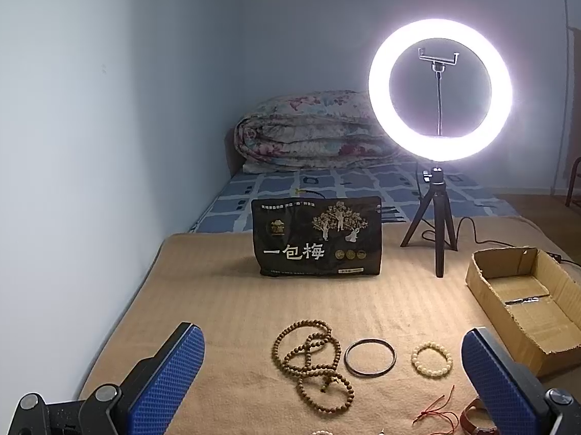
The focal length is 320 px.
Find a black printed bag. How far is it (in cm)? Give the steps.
Position in the image: (317, 237)
Endpoints: (252, 237), (381, 235)
Size in pixels = √((381 - 252)² + (237 - 235)²) = 129 px
Real size ≈ 23.4 cm
Distance = focal length · real size / size in pixels = 320 · 23.4 / 129 = 58.0 cm
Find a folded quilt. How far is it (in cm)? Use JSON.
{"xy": [309, 131], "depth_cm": 123.9}
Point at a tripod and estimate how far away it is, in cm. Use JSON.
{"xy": [439, 202], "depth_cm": 57.1}
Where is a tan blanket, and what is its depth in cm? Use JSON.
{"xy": [227, 315], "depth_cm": 48.8}
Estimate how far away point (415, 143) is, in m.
0.529
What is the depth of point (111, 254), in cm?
47.1
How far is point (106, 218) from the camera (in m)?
0.460
